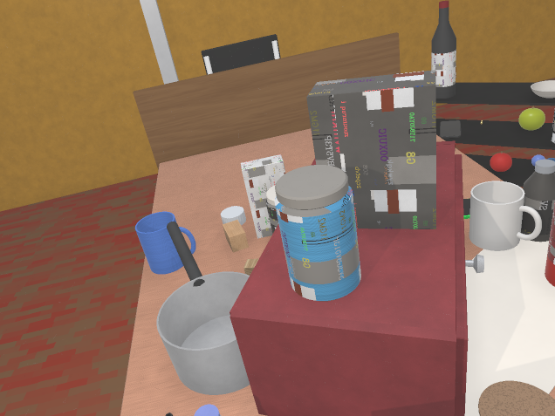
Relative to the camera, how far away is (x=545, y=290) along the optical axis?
0.73 metres

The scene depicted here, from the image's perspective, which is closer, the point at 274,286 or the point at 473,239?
the point at 274,286

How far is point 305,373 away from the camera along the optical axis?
1.804ft

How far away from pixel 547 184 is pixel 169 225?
0.67 meters

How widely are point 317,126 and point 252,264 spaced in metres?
0.38

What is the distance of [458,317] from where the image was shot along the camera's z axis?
501mm

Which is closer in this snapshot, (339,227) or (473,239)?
(339,227)

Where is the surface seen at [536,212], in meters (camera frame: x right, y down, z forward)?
(0.433, 0.007, 0.783)

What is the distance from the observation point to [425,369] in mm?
485

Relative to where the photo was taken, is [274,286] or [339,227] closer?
[339,227]

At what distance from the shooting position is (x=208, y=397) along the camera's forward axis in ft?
2.19

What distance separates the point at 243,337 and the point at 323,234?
0.17 m

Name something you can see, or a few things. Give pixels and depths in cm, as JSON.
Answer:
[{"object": "pot", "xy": [202, 326], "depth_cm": 79.1}, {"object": "cap", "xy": [233, 214], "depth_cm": 106.4}, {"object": "mug", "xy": [161, 242], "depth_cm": 91.6}]

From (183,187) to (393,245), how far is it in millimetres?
831

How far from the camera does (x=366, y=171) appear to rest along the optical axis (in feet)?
1.97

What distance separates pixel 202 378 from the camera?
0.65m

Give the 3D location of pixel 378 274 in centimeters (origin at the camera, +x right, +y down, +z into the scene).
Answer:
(12.2, 8.0, 56.0)

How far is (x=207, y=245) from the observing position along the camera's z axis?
1.02 m
